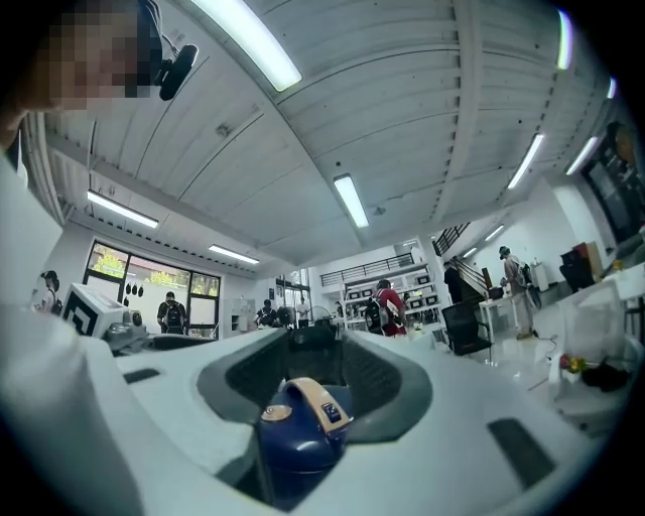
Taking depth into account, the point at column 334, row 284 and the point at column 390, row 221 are 369 cm apart.
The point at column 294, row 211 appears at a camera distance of 246 cm.
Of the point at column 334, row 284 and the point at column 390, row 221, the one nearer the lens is the point at column 390, row 221.
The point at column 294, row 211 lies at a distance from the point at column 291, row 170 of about 79 cm.
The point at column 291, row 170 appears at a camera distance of 173 cm.
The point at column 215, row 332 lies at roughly 373 cm from the camera.
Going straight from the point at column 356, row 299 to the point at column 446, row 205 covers 264 cm.
